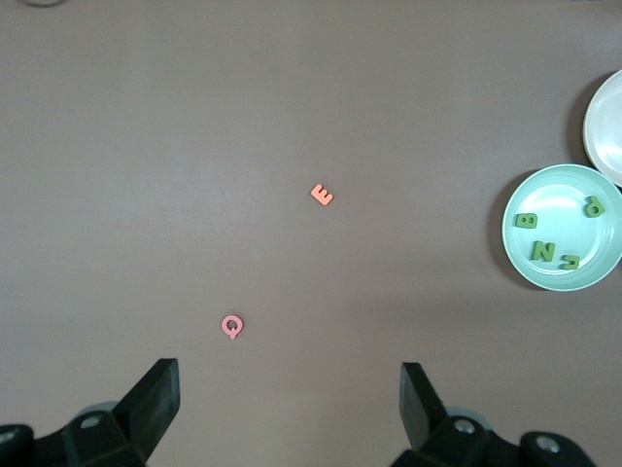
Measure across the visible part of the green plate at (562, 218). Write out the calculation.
Actual span ≈ 19.6 cm
Edge pixels: (562, 164), (562, 290)
Span in pixels = 290 − 164 = 126 px
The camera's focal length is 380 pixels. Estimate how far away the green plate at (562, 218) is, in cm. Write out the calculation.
Depth = focal length × actual span ÷ span in pixels = 380 × 19.6 ÷ 126 = 59.1 cm
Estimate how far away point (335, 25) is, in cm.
59.7
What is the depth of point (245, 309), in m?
0.62
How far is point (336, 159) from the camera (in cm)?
60.6
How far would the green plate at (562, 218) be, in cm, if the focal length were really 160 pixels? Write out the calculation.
Depth = focal length × actual span ÷ span in pixels = 160 × 19.6 ÷ 126 = 24.9 cm
